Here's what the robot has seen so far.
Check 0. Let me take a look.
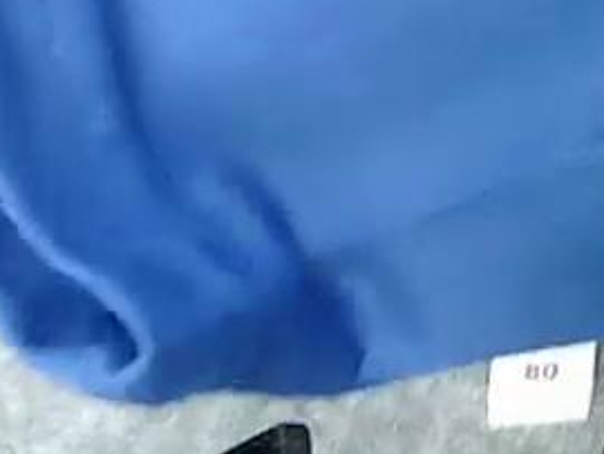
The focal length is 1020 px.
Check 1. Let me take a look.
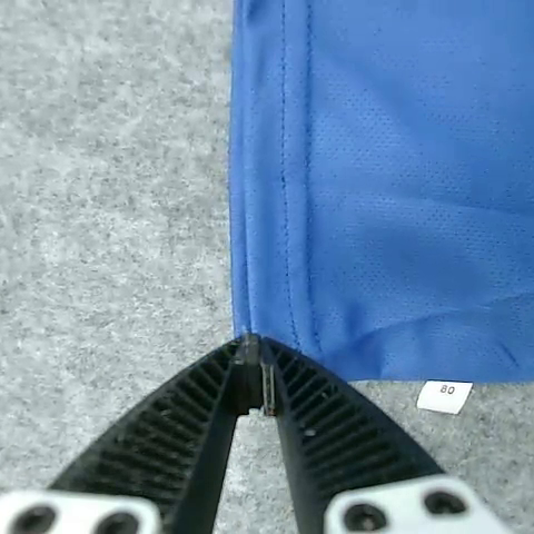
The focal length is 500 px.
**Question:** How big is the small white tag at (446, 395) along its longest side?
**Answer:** Roughly 15 millimeters at its longest.

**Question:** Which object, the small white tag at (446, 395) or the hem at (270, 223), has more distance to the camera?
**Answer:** The more distant is the small white tag.

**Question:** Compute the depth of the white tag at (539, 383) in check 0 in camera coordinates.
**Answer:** It's about 148 millimeters away.

